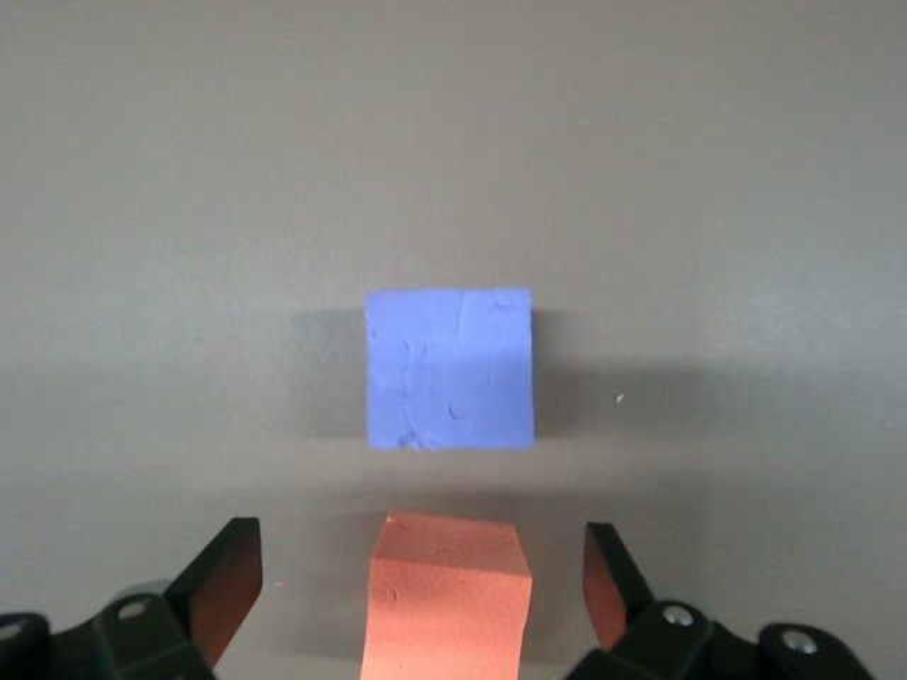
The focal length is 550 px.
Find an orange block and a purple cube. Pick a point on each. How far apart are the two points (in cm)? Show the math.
Orange block: at (445, 602), depth ≈ 19.8 cm
Purple cube: at (451, 369), depth ≈ 20.4 cm
Offset across the image ≈ 8.5 cm
Depth offset = 20.4 - 19.8 = 0.6 cm
Distance = sqrt(offset across the image^2 + depth offset^2) = sqrt(8.5^2 + 0.6^2) = 8.5 cm
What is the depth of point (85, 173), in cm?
26.2
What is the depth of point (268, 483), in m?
0.260
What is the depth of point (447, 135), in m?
0.262
